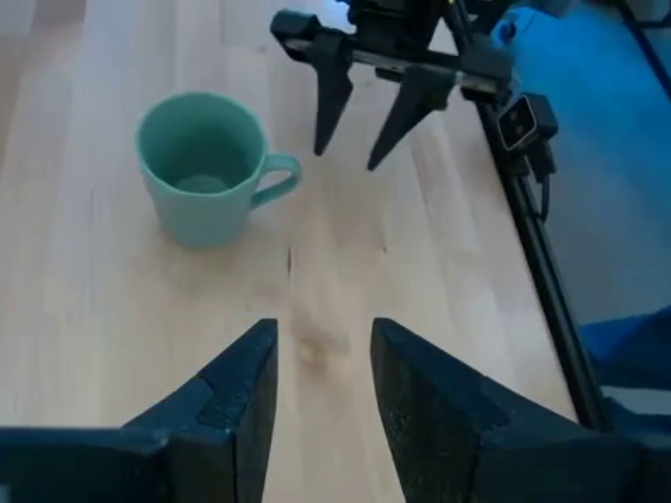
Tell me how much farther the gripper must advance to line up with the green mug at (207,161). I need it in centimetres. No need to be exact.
29 centimetres.

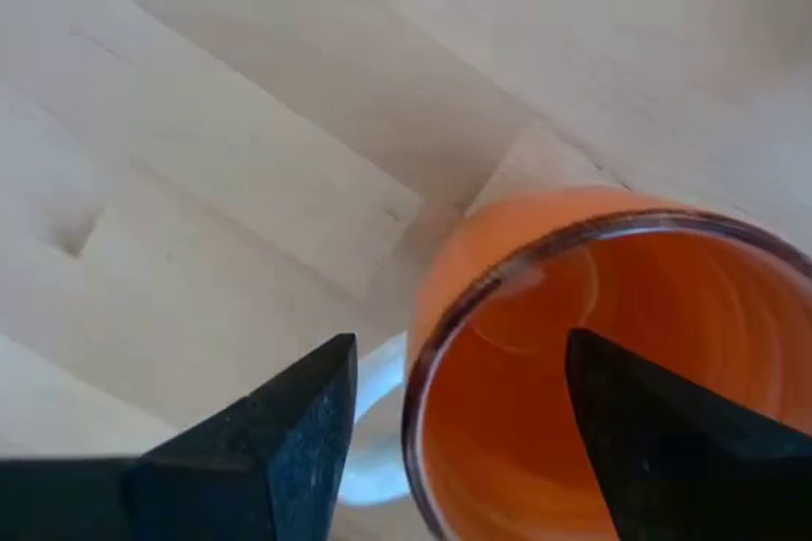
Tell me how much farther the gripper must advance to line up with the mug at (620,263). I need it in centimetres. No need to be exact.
6 centimetres.

